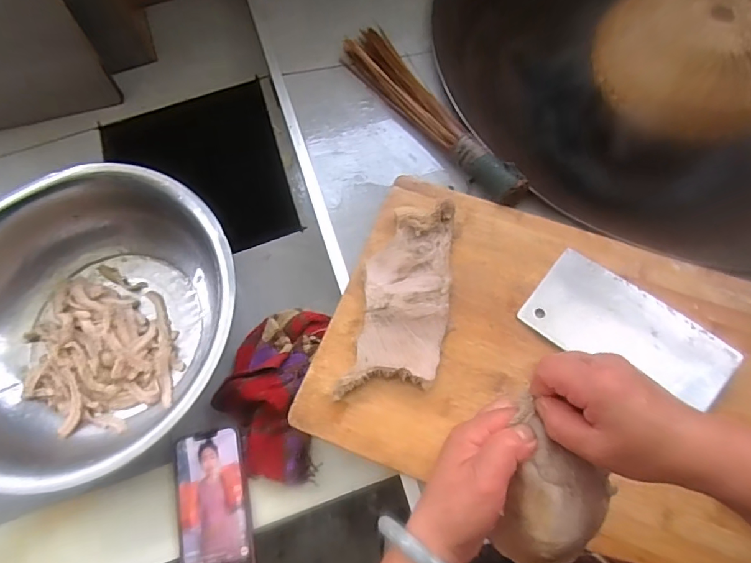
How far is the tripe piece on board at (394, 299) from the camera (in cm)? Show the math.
Edges: (452, 201), (335, 398)
Real size across the line of sight ≈ 23.9 cm
Apparent size = sqrt((452 - 335)^2 + (398 - 201)^2) = 229 px
Focal length ≈ 480 px
Depth = focal length * real size / apparent size = 480 * 23.9 / 229 = 50.1 cm
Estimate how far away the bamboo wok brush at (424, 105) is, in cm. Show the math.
Edges: (349, 38), (515, 203)
Real size across the line of sight ≈ 30.0 cm
Apparent size = sqrt((515 - 349)^2 + (203 - 38)^2) = 234 px
Depth = focal length * real size / apparent size = 480 * 30.0 / 234 = 61.5 cm
